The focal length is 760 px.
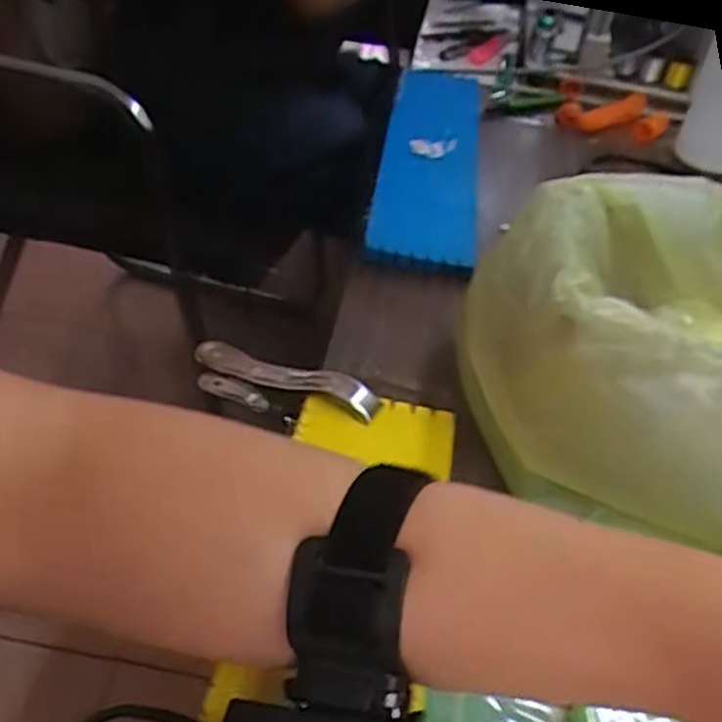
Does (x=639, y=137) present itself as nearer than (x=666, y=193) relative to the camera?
No

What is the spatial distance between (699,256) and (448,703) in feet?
0.881

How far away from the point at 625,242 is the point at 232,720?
31.1cm

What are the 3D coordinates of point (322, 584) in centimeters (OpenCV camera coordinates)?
(-1.2, 6.8, 23.1)

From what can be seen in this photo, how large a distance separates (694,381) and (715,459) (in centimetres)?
3.6

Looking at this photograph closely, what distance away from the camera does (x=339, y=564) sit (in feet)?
0.757

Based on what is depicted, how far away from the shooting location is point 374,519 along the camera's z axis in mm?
240

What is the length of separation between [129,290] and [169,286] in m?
0.119

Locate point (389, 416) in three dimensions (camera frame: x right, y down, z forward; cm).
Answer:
(1.6, 3.0, 41.0)

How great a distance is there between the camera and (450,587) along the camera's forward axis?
0.737ft

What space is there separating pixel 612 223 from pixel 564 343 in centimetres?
11.4

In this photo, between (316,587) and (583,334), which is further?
(583,334)

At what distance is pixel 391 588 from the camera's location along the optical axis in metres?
0.226

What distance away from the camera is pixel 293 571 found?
23.7cm

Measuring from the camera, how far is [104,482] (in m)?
0.252

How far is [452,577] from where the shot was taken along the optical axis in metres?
0.225

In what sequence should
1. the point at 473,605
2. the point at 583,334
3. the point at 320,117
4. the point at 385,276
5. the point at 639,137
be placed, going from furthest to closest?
1. the point at 320,117
2. the point at 639,137
3. the point at 385,276
4. the point at 583,334
5. the point at 473,605

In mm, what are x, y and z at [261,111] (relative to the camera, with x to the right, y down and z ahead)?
(-118, -296, 896)

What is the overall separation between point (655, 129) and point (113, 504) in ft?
2.191

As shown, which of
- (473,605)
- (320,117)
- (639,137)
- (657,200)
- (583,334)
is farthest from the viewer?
(320,117)

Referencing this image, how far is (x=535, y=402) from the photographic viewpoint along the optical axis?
0.361 m

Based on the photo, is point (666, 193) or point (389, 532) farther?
point (666, 193)

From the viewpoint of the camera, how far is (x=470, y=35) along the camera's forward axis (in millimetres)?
886
